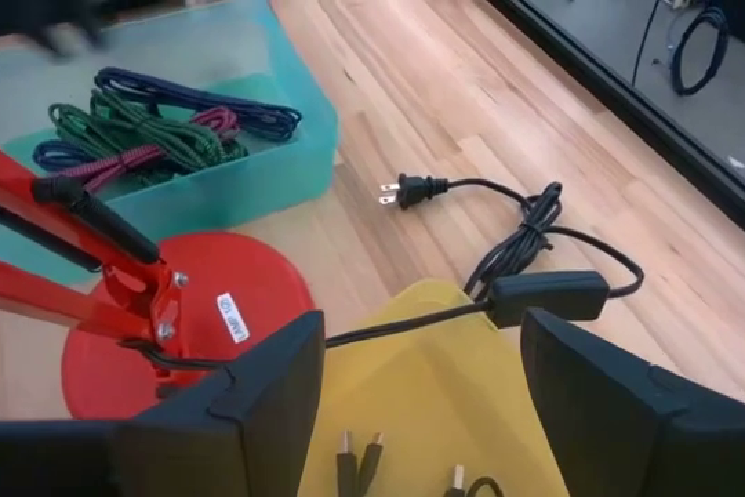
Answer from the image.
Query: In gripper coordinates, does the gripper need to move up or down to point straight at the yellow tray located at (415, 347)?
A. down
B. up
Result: A
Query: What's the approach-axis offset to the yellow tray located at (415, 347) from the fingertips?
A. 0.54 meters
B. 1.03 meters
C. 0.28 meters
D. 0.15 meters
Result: D
